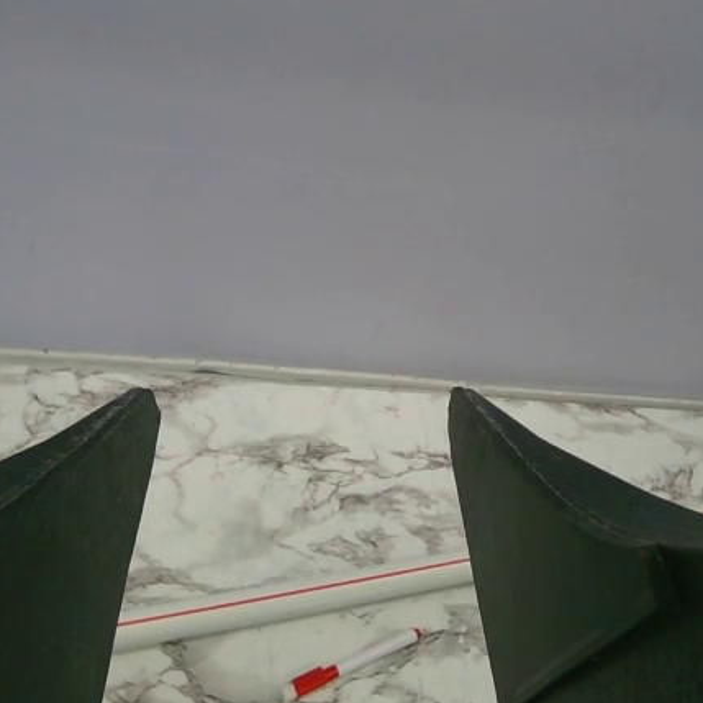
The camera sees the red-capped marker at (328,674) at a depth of 450mm.
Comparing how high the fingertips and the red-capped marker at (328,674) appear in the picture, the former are higher.
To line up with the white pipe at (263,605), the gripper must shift left.
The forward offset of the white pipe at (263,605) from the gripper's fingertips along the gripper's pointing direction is 62mm.
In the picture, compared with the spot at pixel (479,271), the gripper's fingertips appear lower.
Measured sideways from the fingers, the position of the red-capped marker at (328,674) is 5mm to the right.
